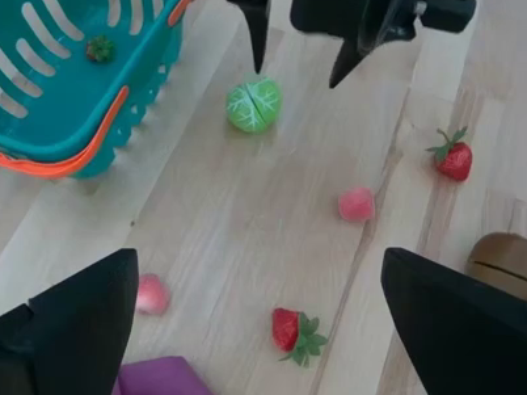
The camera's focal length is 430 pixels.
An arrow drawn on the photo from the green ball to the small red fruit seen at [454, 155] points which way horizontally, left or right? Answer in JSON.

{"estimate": "right"}

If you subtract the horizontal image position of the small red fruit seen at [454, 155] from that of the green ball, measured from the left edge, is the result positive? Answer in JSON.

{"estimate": "no"}

